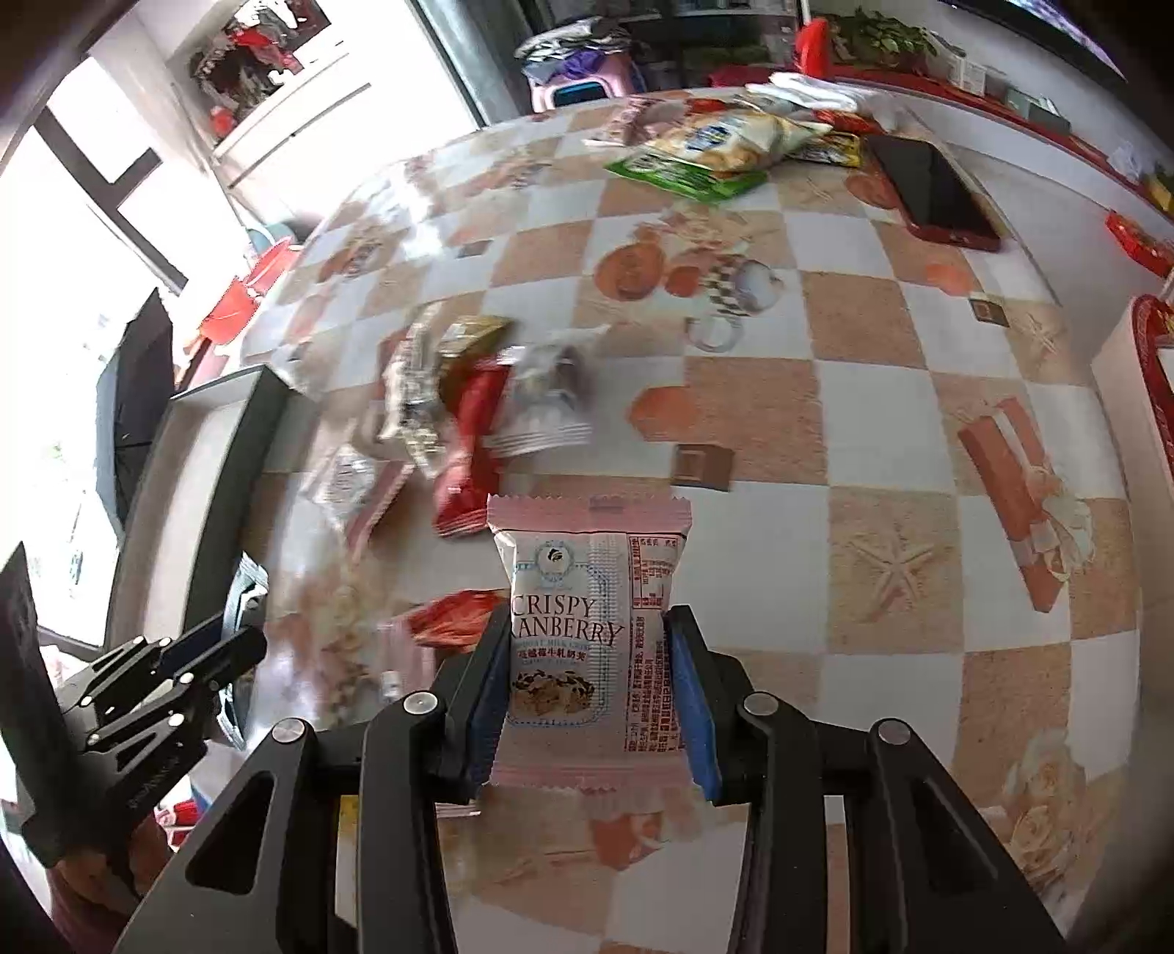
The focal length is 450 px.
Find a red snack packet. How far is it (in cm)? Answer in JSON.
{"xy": [462, 488], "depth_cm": 19.1}
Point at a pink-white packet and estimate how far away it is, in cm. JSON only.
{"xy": [588, 564], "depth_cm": 11.0}
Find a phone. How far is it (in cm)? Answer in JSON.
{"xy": [923, 203], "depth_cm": 19.6}
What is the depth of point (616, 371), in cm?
21.5
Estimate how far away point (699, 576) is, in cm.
16.8
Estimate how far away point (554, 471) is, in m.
0.203
